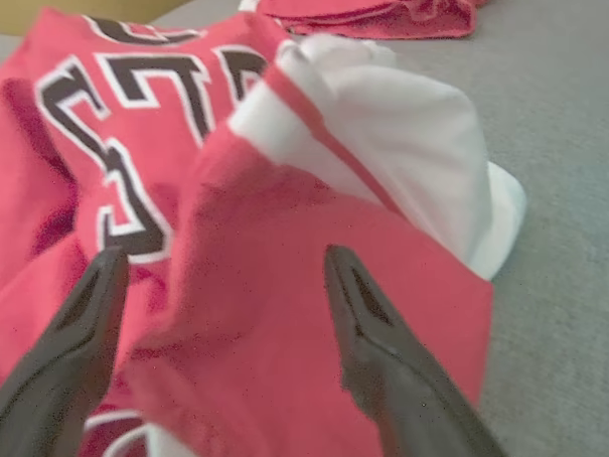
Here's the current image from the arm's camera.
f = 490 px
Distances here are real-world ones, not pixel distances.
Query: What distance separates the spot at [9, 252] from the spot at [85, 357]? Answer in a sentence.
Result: In the real scene, the spot at [9, 252] and the spot at [85, 357] are separated by 10 centimetres, point to point.
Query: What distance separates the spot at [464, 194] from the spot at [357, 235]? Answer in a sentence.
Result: In the real scene, the spot at [464, 194] and the spot at [357, 235] are separated by 4 centimetres, point to point.
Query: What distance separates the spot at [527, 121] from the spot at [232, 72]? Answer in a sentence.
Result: In the real scene, the spot at [527, 121] and the spot at [232, 72] are separated by 19 centimetres, point to point.
